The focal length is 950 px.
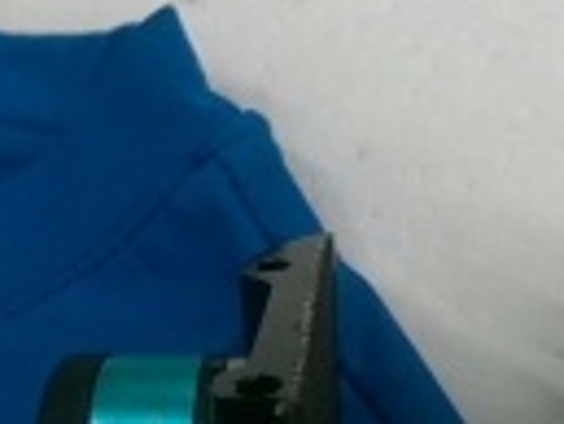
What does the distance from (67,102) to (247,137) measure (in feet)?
0.13

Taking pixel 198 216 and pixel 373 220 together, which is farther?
pixel 373 220

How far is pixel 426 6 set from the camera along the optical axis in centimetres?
14.2

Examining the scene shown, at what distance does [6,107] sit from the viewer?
0.447 ft

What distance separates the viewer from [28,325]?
10.6 centimetres

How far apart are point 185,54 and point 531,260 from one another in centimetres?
4.9

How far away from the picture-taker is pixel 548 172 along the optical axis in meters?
0.12

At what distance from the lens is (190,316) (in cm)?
10.2

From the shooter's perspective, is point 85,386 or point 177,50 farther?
point 177,50

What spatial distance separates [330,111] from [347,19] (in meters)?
0.02

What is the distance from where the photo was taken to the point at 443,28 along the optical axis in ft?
0.46

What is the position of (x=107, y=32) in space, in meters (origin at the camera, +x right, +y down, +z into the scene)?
(-0.023, -0.024, 0.135)

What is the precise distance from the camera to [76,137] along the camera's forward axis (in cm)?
11.9

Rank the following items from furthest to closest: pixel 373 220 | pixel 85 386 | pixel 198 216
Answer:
pixel 373 220
pixel 198 216
pixel 85 386

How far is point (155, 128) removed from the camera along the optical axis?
108 millimetres

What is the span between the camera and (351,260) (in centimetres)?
12.2

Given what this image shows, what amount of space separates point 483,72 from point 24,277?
0.07 m

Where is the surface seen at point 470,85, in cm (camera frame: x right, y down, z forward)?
(2.7, -1.8, 13.4)

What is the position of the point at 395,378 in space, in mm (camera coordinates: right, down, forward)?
(14, 20, 111)

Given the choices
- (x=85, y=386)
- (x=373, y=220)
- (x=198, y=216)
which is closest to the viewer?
(x=85, y=386)

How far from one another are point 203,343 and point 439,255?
3.6 cm
